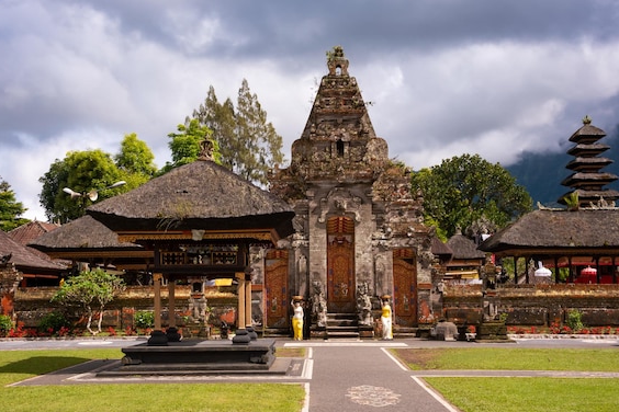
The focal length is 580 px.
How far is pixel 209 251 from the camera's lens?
15677mm

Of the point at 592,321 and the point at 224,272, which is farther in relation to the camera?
the point at 592,321

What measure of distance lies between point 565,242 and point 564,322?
575 centimetres

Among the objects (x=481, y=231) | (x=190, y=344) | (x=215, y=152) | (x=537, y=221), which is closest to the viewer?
(x=190, y=344)

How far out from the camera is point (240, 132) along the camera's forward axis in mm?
55357

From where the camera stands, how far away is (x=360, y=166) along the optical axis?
27662 mm

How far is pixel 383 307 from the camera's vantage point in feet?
83.3

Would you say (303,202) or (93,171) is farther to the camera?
(93,171)

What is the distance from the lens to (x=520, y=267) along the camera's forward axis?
62.4 m

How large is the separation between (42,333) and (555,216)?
28305 millimetres

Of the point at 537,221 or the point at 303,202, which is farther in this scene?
the point at 537,221

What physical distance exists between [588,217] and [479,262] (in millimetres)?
19317

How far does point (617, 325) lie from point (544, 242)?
5.85 meters

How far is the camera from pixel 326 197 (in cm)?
2734

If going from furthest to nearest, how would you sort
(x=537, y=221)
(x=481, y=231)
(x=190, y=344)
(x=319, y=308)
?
(x=481, y=231)
(x=537, y=221)
(x=319, y=308)
(x=190, y=344)

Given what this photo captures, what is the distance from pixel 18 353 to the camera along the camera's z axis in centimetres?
2017

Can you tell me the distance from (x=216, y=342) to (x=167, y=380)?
8.08 ft

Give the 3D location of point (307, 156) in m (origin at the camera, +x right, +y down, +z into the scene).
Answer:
(-0.08, -2.50, 29.17)

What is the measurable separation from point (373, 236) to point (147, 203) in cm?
1412

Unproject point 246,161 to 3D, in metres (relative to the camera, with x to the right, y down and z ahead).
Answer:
(-5.88, -4.14, 54.23)

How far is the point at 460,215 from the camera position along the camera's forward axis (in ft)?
204

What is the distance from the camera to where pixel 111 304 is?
2815 centimetres

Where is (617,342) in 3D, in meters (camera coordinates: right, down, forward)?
(12.30, 5.46, 23.08)
